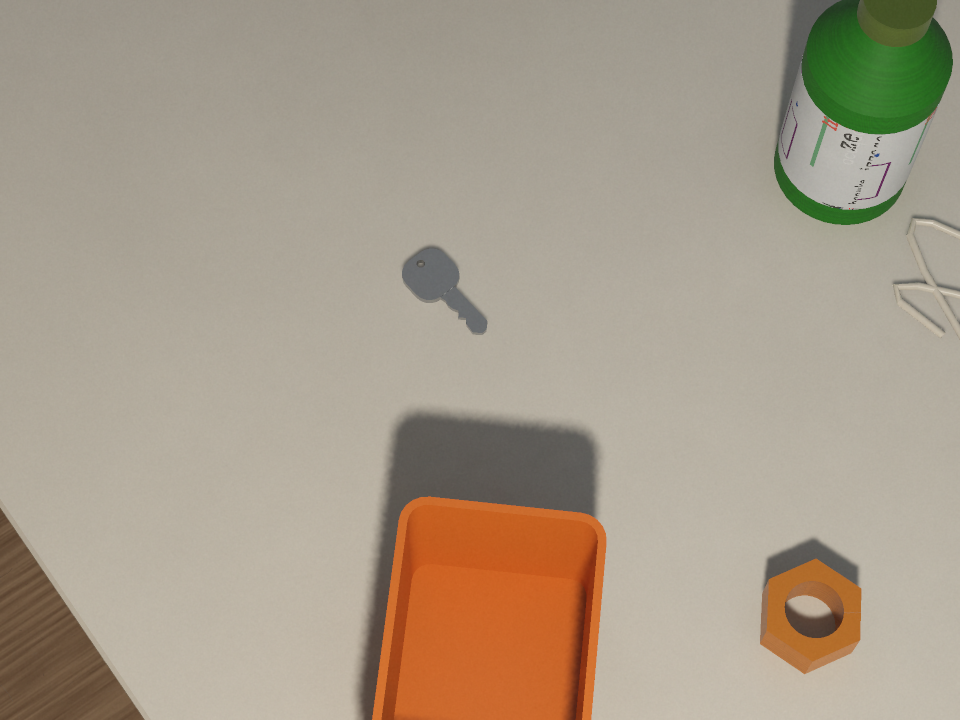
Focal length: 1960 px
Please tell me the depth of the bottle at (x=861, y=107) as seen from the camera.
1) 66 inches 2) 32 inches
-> 2) 32 inches
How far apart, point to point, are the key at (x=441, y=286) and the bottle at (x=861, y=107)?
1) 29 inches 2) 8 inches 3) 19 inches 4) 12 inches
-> 2) 8 inches
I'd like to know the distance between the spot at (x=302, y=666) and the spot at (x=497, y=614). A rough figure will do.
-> 3 inches
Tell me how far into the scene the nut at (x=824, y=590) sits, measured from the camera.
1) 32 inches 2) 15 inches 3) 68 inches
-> 1) 32 inches
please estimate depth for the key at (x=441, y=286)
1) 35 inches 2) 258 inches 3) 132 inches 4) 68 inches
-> 1) 35 inches
